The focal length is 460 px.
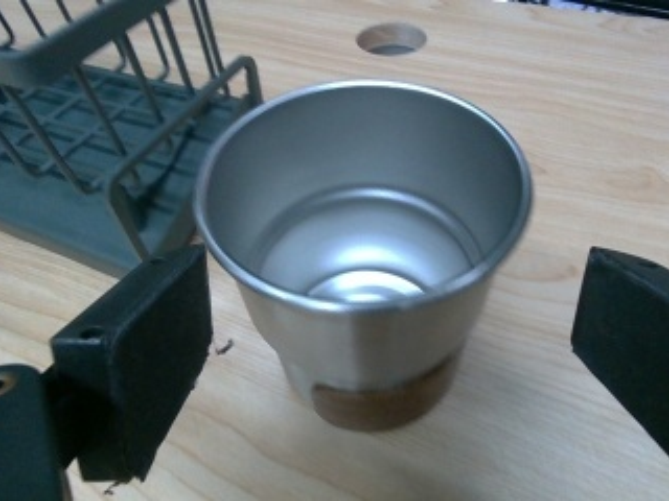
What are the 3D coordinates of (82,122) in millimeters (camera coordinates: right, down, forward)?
(-121, -62, 220)

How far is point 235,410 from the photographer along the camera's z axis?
159 mm

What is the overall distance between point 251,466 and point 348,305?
0.089m

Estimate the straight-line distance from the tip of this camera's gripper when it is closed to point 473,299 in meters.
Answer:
0.023

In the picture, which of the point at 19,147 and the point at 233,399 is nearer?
the point at 233,399

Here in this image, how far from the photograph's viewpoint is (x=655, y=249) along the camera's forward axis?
188 mm

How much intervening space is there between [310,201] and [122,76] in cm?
14.3

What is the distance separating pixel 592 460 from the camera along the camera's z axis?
139mm

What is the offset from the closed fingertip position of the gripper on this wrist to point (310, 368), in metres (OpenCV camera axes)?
(-0.018, 0.024, 0.004)

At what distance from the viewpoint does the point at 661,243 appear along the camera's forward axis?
7.46 inches

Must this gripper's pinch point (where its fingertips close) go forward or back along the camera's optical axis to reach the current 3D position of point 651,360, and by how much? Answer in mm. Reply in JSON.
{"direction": "back", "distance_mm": 42}

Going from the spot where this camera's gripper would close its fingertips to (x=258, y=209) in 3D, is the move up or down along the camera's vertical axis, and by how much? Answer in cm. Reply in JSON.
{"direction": "up", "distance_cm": 1.9}

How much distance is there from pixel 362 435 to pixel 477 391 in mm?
43

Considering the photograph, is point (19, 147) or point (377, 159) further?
point (19, 147)

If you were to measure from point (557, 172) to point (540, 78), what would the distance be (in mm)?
87

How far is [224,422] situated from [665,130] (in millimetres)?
259

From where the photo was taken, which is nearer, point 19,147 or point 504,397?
point 504,397

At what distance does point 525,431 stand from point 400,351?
2.92 inches

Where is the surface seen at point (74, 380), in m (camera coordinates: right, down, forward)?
(-0.036, 0.018, 0.063)

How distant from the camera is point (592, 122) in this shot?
0.804ft

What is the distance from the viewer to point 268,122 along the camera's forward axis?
0.429ft

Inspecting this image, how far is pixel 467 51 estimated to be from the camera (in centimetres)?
30.2

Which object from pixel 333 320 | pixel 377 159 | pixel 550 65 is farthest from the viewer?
pixel 550 65

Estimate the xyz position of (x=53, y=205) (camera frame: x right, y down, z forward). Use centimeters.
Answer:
(-12.6, -2.0, 20.5)

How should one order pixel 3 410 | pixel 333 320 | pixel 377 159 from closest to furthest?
pixel 3 410 < pixel 333 320 < pixel 377 159

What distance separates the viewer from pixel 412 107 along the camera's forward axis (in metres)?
0.133

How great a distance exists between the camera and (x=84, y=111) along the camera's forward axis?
8.82 inches
